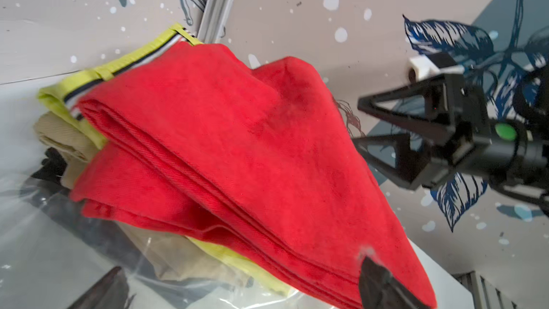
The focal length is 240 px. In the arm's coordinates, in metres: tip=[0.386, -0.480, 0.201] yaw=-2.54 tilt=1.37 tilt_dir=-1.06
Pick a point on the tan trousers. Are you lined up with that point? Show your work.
Tan trousers: pixel (61, 135)
Where the gripper would land, going straight down: below the picture
Error right in the picture ≈ -0.134 m
Error up in the picture ≈ 0.125 m
Picture right, in the arm's axes = (cos(yaw), sin(yaw)) = (cos(-2.54), sin(-2.54)) = (-0.824, -0.566)
Picture up, in the arm's axes = (-sin(yaw), cos(yaw)) = (0.566, -0.824)
Move = error right × picture right + error up × picture up = -0.134 × (-0.824, -0.566) + 0.125 × (0.566, -0.824) = (0.181, -0.027) m
Target = tip + move = (0.386, -0.480) + (0.181, -0.027) = (0.567, -0.507) m
Distance to move = √(0.181² + (-0.027)²) = 0.183 m
Lined up (within 0.02 m)? 0.183 ≥ 0.02, so no
